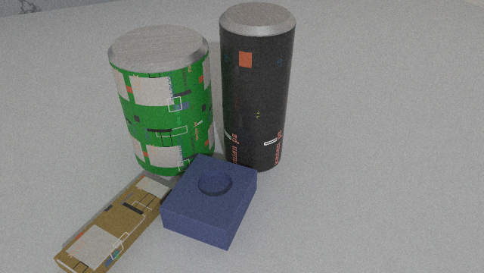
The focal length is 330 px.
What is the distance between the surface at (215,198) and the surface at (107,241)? about 80 mm
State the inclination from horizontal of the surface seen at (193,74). about 90 degrees
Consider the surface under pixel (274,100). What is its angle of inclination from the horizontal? about 90 degrees
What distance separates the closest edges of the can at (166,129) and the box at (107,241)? about 10 mm
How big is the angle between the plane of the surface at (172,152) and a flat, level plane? about 90 degrees
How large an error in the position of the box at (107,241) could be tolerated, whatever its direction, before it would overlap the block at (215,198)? about 7 mm
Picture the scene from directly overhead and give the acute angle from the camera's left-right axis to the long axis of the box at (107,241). about 61 degrees
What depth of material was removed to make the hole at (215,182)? about 6 mm
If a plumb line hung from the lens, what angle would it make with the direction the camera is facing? about 50 degrees
